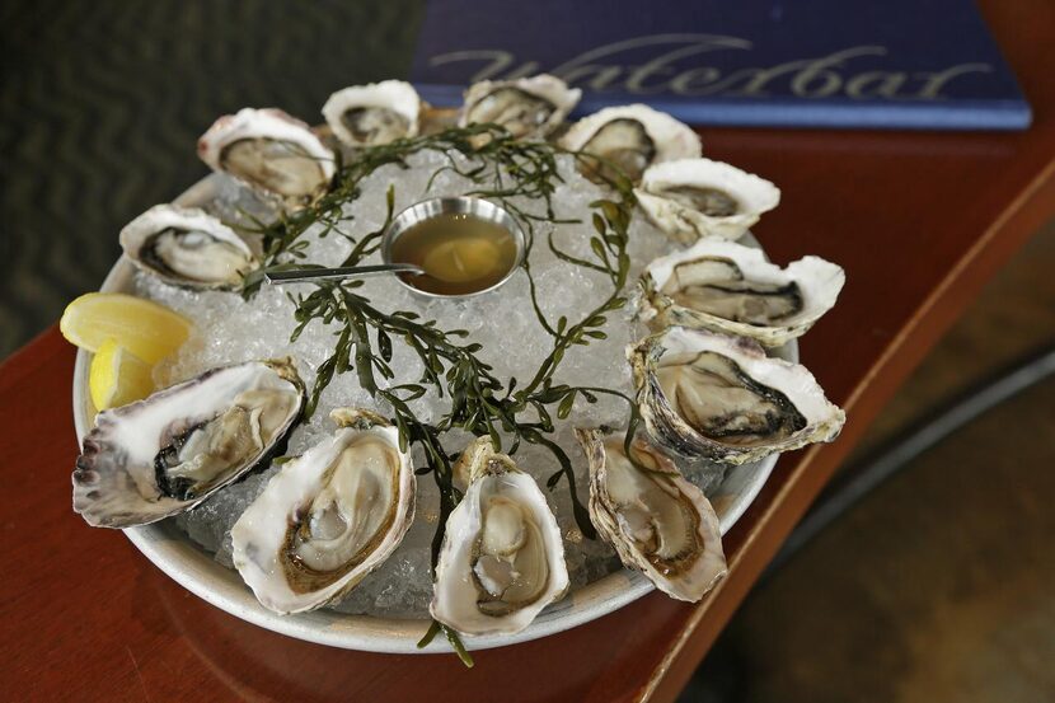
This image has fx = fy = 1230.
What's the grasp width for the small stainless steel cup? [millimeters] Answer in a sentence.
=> Width-wise, the small stainless steel cup comes in at 70mm.
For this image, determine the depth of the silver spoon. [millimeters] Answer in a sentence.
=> From where the picture was taken, the silver spoon is about 555mm away.
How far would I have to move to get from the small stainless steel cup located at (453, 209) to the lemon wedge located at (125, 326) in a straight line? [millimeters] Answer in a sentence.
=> The actual distance between the small stainless steel cup located at (453, 209) and the lemon wedge located at (125, 326) is close to 172mm.
